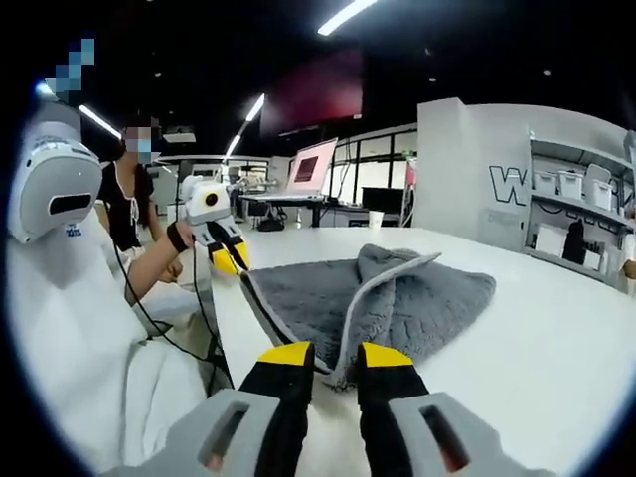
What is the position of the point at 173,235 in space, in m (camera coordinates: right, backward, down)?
(-0.295, -0.314, -0.026)

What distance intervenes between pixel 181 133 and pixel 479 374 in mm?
6152

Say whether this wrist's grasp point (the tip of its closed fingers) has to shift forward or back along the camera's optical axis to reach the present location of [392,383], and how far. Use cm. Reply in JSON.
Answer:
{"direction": "back", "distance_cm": 5.7}

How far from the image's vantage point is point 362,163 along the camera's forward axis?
4.517m

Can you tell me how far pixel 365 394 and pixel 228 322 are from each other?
0.570 feet

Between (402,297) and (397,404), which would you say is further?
(402,297)

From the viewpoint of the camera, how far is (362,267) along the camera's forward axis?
319 millimetres

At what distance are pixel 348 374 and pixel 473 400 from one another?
10.6 cm

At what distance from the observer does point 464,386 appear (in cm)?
11.7

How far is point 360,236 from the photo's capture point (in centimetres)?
76.9

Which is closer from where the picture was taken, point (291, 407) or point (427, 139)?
point (291, 407)

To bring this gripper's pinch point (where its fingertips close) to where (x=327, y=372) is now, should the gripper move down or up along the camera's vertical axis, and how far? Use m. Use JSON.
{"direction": "down", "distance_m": 0.028}

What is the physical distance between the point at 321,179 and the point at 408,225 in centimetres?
249.4

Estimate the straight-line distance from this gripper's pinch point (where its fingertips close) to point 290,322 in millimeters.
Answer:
74

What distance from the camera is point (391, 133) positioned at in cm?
374.5

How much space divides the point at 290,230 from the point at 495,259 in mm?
765

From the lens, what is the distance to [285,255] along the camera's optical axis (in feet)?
1.460

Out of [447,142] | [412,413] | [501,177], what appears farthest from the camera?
[447,142]

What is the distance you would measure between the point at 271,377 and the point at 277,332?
0.383ft

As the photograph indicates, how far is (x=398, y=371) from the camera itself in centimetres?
7.8

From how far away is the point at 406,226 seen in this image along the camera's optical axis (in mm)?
2958

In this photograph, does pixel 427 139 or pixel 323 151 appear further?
pixel 427 139

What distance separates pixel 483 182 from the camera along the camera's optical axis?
2.088 m

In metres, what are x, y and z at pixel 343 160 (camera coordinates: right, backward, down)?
(0.341, -5.065, -2.268)

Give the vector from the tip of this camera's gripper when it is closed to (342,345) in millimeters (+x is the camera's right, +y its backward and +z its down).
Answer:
(-3, -7, 12)

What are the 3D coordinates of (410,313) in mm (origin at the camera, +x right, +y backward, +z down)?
(85, -202, 68)

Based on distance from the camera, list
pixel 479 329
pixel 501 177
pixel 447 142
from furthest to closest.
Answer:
pixel 447 142
pixel 501 177
pixel 479 329
